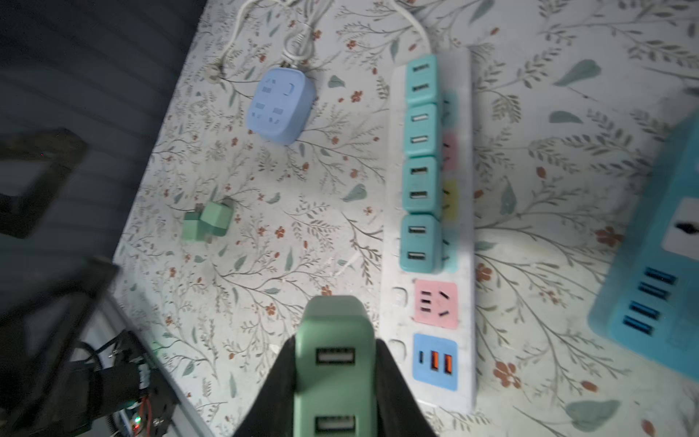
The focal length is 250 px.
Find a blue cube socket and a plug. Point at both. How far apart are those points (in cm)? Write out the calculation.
Blue cube socket: at (421, 141), depth: about 19.3 cm
Plug: at (421, 229), depth: about 18.4 cm
Offset across the image: about 6.5 cm
Depth offset = 19.3 - 18.4 = 0.9 cm
Distance = sqrt(offset across the image^2 + depth offset^2) = sqrt(6.5^2 + 0.9^2) = 6.6 cm
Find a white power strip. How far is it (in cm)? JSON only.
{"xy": [399, 326], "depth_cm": 21.7}
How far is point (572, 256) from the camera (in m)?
0.19
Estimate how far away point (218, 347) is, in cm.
35.9
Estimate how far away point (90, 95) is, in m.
0.50
